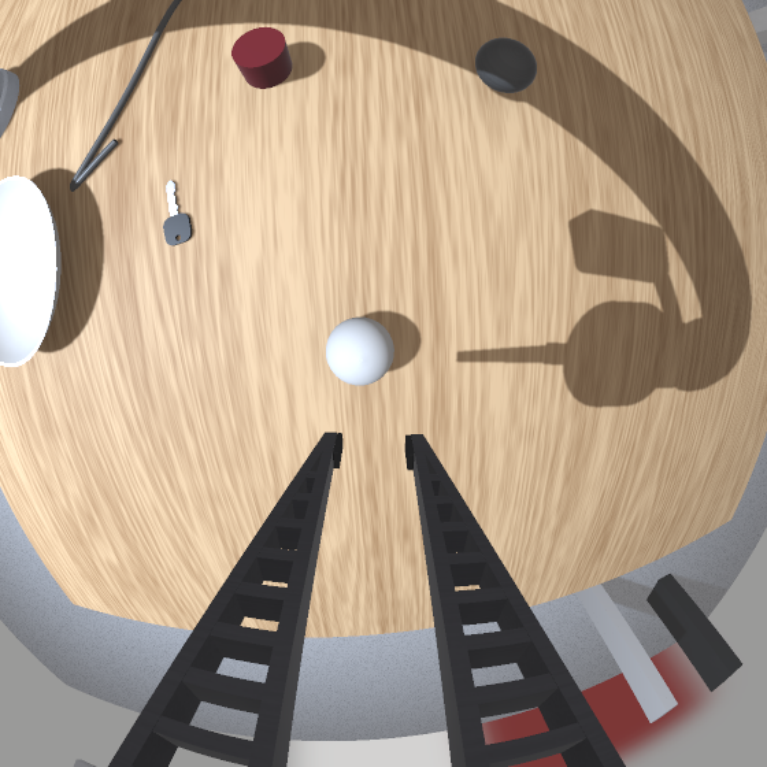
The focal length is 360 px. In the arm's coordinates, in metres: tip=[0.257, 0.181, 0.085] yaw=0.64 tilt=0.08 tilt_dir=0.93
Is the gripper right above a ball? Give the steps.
Ball: pixel (359, 351)
Going straight down, the gripper lands at: (366, 380)
Offset right in the image ≈ -0.003 m
Offset up in the image ≈ 0.019 m
Image right, in the arm's axes = (cos(yaw), sin(yaw)) = (cos(0.64), sin(0.64)) = (0.802, 0.597)
Image up, in the arm's axes = (-sin(yaw), cos(yaw)) = (-0.597, 0.802)
Move = offset right · image right + offset up · image up = -0.003 · (0.802, 0.597) + 0.019 · (-0.597, 0.802) = (-0.014, 0.013) m
Goal = tip + move = (0.257, 0.181) + (-0.014, 0.013) = (0.243, 0.194) m
Distance to move = √((-0.014)² + 0.013²) = 0.019 m
Lined up (within 0.02 m)? 0.019 < 0.02, so yes
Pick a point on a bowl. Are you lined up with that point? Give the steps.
Bowl: pixel (26, 270)
Going straight down, the gripper lands at: (366, 380)
Offset right in the image ≈ -0.277 m
Offset up in the image ≈ 0.085 m
Image right, in the arm's axes = (cos(yaw), sin(yaw)) = (cos(0.64), sin(0.64)) = (0.802, 0.597)
Image up, in the arm's axes = (-sin(yaw), cos(yaw)) = (-0.597, 0.802)
Move = offset right · image right + offset up · image up = -0.277 · (0.802, 0.597) + 0.085 · (-0.597, 0.802) = (-0.273, -0.097) m
Goal = tip + move = (0.257, 0.181) + (-0.273, -0.097) = (-0.016, 0.084) m
Distance to move = √((-0.273)² + (-0.097)²) = 0.290 m
Lined up (within 0.02 m)? 0.290 ≥ 0.02, so no
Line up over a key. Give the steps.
Key: pixel (175, 219)
Going straight down, the gripper lands at: (366, 380)
Offset right in the image ≈ -0.122 m
Offset up in the image ≈ 0.099 m
Image right, in the arm's axes = (cos(yaw), sin(yaw)) = (cos(0.64), sin(0.64)) = (0.802, 0.597)
Image up, in the arm's axes = (-sin(yaw), cos(yaw)) = (-0.597, 0.802)
Move = offset right · image right + offset up · image up = -0.122 · (0.802, 0.597) + 0.099 · (-0.597, 0.802) = (-0.157, 0.007) m
Goal = tip + move = (0.257, 0.181) + (-0.157, 0.007) = (0.100, 0.188) m
Distance to move = √((-0.157)² + 0.007²) = 0.157 m
Lined up before moving (within 0.02 m)? 0.157 ≥ 0.02, so no
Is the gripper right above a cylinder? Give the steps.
Cylinder: pixel (262, 58)
Going straight down, the gripper lands at: (366, 380)
Offset right in the image ≈ -0.063 m
Offset up in the image ≈ 0.192 m
Image right, in the arm's axes = (cos(yaw), sin(yaw)) = (cos(0.64), sin(0.64)) = (0.802, 0.597)
Image up, in the arm's axes = (-sin(yaw), cos(yaw)) = (-0.597, 0.802)
Move = offset right · image right + offset up · image up = -0.063 · (0.802, 0.597) + 0.192 · (-0.597, 0.802) = (-0.165, 0.116) m
Goal = tip + move = (0.257, 0.181) + (-0.165, 0.116) = (0.092, 0.297) m
Distance to move = √((-0.165)² + 0.116²) = 0.202 m
Lined up (within 0.02 m)? 0.202 ≥ 0.02, so no
